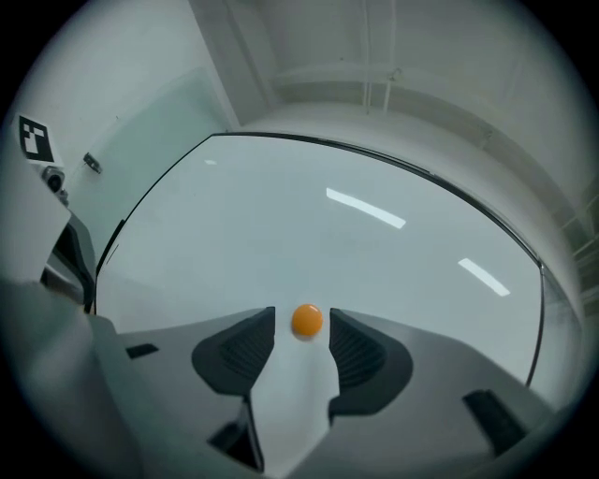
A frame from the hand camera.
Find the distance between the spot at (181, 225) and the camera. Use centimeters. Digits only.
23.8
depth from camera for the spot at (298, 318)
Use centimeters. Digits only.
12.6
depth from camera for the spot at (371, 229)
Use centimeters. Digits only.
16.4
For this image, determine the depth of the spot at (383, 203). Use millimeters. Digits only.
180
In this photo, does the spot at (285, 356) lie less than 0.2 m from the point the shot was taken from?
yes
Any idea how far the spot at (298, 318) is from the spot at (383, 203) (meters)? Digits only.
0.182
